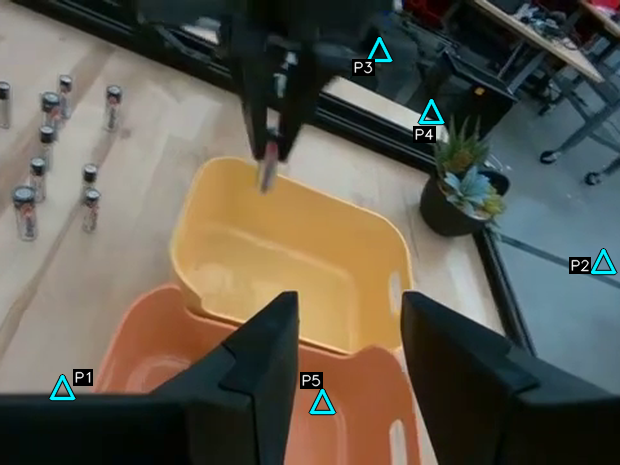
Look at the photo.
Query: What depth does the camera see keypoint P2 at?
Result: About 2.67 m.
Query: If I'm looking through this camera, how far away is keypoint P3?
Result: About 0.26 m.
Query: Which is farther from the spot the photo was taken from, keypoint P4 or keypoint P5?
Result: Keypoint P4.
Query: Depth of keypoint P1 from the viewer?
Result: About 0.27 m.
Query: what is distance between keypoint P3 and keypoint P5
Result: About 0.26 m.
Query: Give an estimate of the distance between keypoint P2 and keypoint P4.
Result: About 1.53 m.
